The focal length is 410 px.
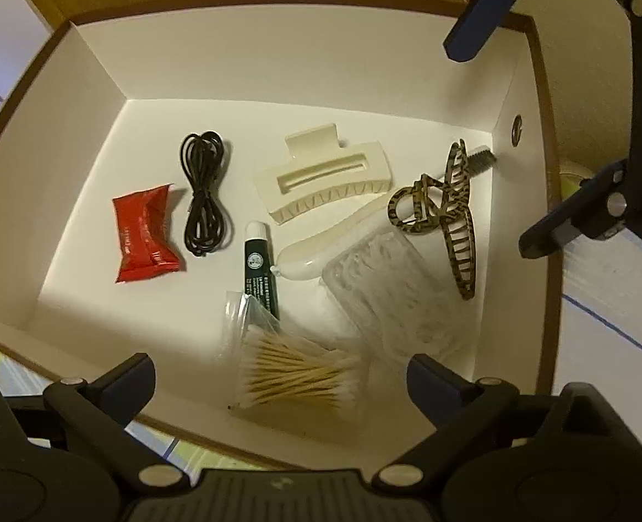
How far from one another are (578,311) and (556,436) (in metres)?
0.22

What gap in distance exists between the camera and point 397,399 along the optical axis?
0.761 feet

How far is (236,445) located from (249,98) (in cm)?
27.7

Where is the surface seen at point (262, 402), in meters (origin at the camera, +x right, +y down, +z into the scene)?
(-0.033, 0.083, 0.230)

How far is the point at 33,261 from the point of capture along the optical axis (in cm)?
27.4

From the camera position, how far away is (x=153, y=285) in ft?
0.92

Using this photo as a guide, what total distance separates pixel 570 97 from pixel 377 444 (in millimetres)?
791

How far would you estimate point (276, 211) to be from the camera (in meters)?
0.26

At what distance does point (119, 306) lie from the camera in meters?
0.28

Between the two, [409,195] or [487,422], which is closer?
[487,422]

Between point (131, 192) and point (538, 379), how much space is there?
312 mm

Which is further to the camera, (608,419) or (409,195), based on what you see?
(409,195)

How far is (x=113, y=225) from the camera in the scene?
0.985ft

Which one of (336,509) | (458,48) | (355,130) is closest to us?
(336,509)

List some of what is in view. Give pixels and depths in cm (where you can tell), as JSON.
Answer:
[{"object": "clear plastic case", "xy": [391, 305]}, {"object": "green tube", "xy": [259, 275], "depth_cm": 26.2}, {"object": "coiled black cable", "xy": [205, 203]}, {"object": "red snack packet", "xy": [145, 233], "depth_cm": 26.5}, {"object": "white box", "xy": [14, 217], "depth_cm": 24.5}]

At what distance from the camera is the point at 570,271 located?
0.25m

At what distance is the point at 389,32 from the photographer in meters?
0.23

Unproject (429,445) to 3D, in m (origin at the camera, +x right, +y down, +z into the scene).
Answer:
(0.021, 0.035, 0.070)
